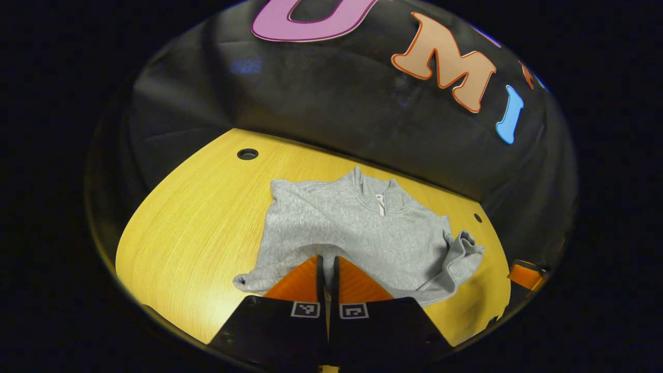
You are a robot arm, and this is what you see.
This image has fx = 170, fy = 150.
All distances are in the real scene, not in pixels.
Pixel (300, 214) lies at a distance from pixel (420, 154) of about 38.6 centimeters.
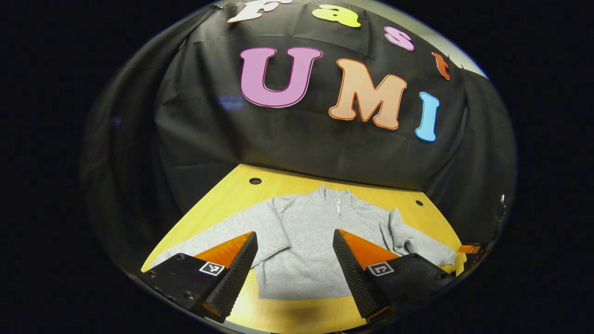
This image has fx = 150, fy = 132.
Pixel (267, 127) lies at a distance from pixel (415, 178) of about 79.9 centimeters.
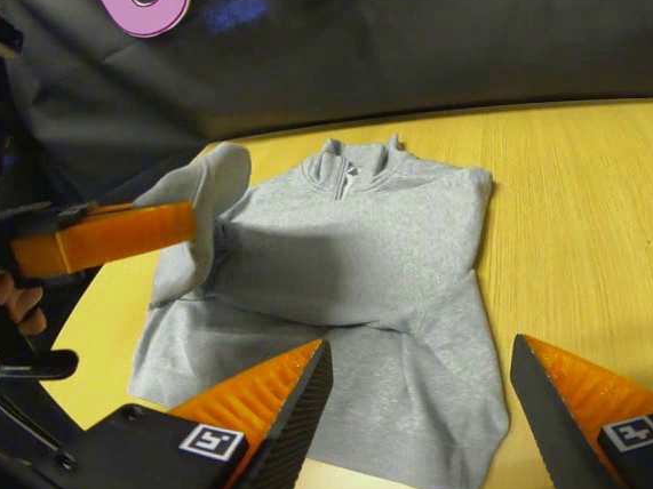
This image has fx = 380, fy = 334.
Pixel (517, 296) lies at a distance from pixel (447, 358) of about 9.6 centimeters.
